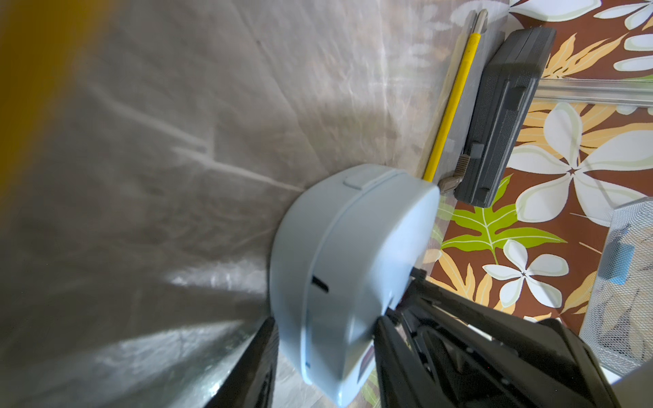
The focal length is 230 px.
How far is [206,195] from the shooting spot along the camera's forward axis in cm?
6.2

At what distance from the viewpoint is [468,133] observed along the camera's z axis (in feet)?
1.233

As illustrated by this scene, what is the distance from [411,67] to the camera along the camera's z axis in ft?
0.452

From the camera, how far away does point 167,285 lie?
0.202ft

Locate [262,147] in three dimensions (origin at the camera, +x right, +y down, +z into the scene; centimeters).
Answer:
(-2.0, -1.6, 7.2)

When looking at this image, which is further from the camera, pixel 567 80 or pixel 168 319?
pixel 567 80

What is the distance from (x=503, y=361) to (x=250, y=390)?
0.348ft

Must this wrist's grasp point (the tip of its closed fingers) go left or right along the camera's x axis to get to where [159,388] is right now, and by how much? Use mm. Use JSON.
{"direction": "left", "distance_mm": 50}

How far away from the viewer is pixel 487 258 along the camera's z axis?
0.565 m

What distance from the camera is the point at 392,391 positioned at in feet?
0.254

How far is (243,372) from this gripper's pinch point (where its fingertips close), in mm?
38

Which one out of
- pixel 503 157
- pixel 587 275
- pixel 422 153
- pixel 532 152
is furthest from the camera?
pixel 532 152

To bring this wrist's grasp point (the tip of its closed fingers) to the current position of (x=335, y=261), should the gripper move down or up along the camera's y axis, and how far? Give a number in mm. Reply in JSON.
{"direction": "up", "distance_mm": 33}

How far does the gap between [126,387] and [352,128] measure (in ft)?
0.372

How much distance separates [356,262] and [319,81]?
0.061 meters

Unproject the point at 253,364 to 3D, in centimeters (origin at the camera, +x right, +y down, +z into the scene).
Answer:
(-2.2, 4.6, 6.9)

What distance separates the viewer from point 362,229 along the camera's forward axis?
7.5cm

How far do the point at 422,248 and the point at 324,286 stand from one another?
0.240 ft

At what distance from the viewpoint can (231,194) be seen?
68 millimetres

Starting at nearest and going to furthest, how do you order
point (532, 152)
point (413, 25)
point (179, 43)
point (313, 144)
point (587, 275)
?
point (179, 43), point (313, 144), point (413, 25), point (587, 275), point (532, 152)

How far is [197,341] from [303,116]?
0.260 feet

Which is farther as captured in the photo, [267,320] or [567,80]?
[567,80]

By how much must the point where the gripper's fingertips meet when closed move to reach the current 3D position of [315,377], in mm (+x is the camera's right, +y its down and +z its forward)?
(-4, 12, -8)

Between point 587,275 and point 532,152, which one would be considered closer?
point 587,275

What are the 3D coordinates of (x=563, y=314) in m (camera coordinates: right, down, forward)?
(0.503, 0.222, 0.482)

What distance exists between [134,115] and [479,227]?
2.267 feet

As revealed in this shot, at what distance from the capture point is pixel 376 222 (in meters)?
0.076
